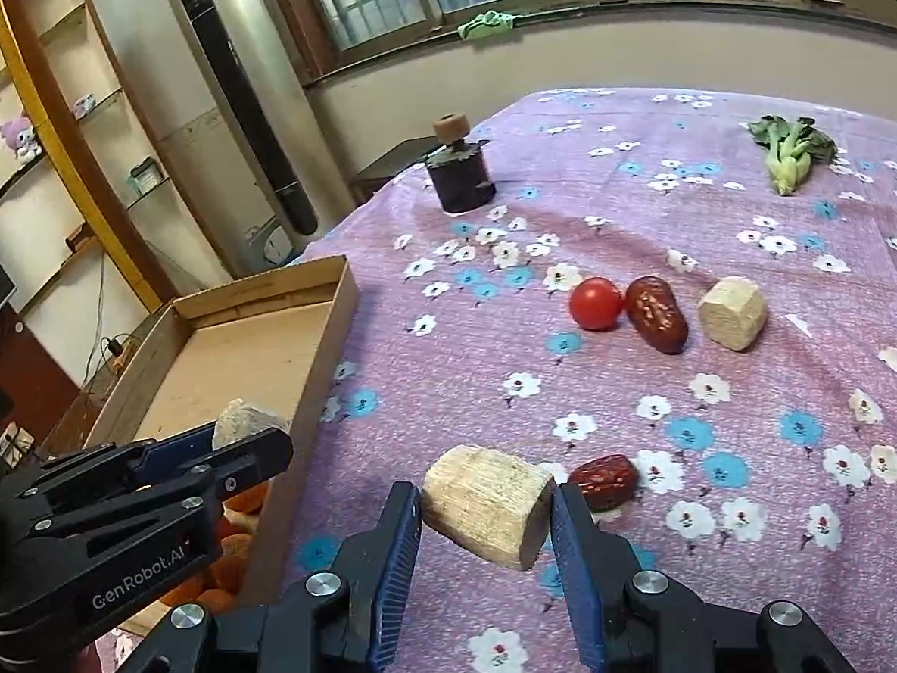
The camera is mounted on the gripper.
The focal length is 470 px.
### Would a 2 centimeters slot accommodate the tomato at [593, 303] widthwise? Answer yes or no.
No.

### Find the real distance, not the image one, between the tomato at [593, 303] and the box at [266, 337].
26.9 centimeters.

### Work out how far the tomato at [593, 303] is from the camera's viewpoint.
26.1 centimeters.

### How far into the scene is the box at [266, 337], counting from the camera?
36.6 centimeters.

